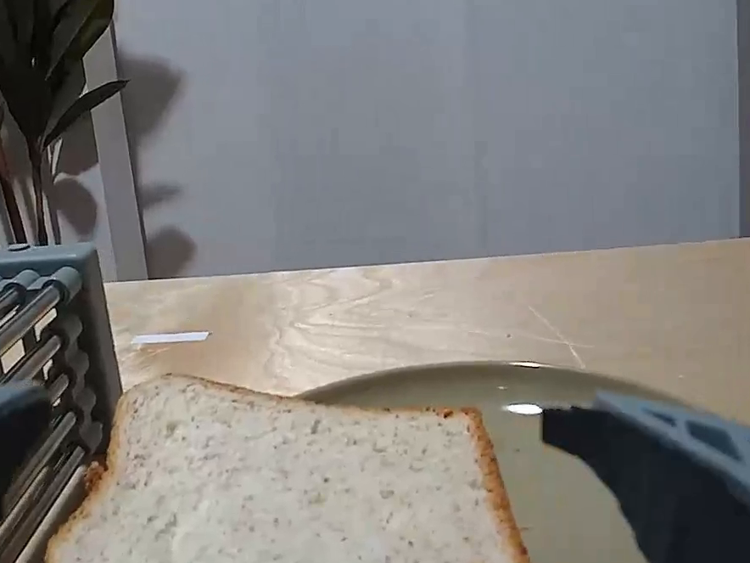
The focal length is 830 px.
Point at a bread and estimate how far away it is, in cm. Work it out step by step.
Location: (245, 533)
Opposite edges: (79, 508), (527, 558)
Size in pixels = sqrt((527 - 79)^2 + (558 - 508)^2) = 451 px
Real size ≈ 12.7 cm
Depth = focal length * real size / size in pixels = 830 * 12.7 / 451 = 23.4 cm
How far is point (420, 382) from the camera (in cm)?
32.8
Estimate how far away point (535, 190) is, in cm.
164.6
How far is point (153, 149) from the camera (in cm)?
191.0
